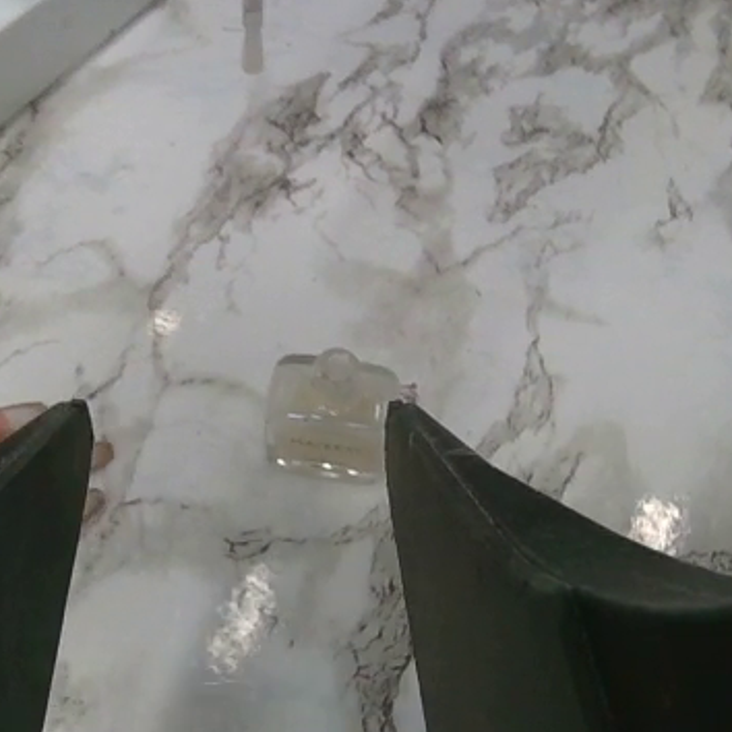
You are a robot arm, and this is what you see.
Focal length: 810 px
Measured left/right from the fingertips, the marble sits 4.5 inches right.
Projected onto the approach axis, the distance from the fingertips to the marble comes to 6.6 inches.
